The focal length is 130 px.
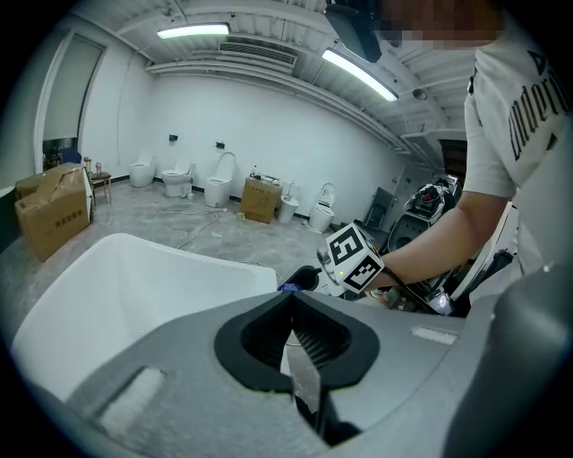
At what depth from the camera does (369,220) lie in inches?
130.24

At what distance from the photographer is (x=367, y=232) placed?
10.319 feet

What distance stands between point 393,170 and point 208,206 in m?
4.506

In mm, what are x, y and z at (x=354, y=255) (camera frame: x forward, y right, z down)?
(175, 91, 40)

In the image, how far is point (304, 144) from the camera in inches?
99.60

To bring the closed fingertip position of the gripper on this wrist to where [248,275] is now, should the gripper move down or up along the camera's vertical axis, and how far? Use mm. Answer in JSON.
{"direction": "down", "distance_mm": 133}

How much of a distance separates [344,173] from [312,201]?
102.0cm

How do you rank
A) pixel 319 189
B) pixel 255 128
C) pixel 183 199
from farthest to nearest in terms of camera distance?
pixel 319 189 > pixel 255 128 > pixel 183 199

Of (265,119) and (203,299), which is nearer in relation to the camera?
(203,299)

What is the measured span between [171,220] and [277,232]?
1.538 meters

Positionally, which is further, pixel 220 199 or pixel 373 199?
pixel 373 199

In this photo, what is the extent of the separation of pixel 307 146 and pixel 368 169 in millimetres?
1641

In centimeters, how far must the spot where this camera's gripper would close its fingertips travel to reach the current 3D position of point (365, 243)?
12.3

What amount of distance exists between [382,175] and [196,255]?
13.431ft

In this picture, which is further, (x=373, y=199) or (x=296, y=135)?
(x=373, y=199)

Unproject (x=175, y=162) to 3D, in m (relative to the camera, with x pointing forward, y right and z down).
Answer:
(2.244, -2.448, -1.395)

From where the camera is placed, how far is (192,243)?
124.6 cm

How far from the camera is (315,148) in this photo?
8.480ft

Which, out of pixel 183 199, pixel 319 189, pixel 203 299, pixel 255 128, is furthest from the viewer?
pixel 319 189

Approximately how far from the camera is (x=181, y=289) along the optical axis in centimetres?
42.4

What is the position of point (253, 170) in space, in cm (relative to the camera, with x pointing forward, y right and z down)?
(200.7, -54.6, -89.3)

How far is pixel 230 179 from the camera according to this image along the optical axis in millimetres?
2383

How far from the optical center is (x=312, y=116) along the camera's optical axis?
7.536 ft

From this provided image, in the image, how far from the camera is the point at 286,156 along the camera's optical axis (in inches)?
101.90

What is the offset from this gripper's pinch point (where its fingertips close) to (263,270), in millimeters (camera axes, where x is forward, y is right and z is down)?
(406, -106, 121)

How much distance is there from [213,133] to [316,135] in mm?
2099

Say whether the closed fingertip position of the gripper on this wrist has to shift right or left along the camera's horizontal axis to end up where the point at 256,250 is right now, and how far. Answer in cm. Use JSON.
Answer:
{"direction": "left", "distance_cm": 38.7}
